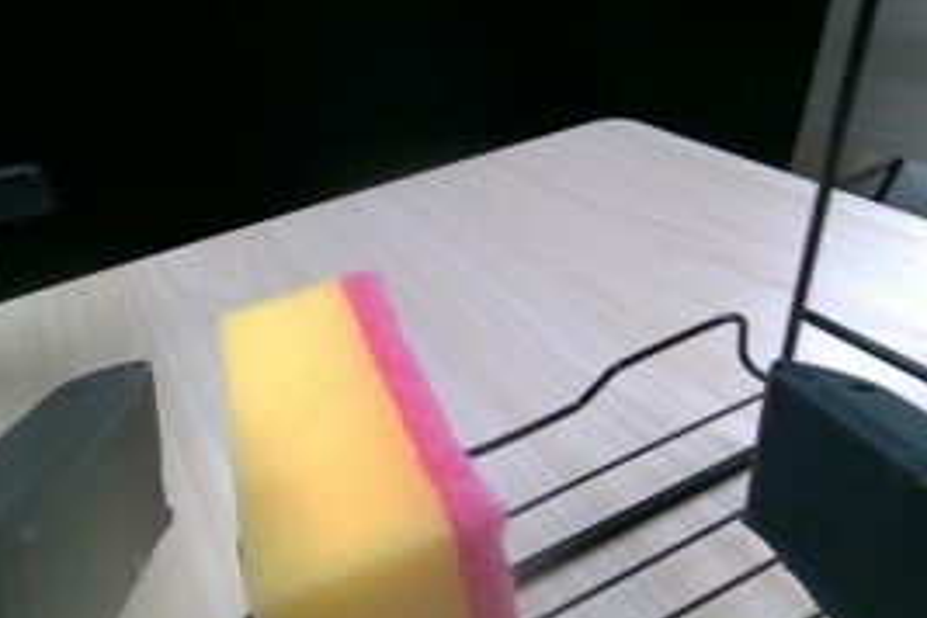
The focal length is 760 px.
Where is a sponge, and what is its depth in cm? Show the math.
Location: (383, 529)
Endpoints: (242, 548), (500, 514)
Size in the image = sqrt((500 - 242)^2 + (548 - 514)^2) = 260 px
Real size: about 3.2 cm
Depth = focal length * real size / size in the image = 760 * 3.2 / 260 = 9.4 cm
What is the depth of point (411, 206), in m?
0.51
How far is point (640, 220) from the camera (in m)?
0.45
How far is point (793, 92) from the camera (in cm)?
113.2
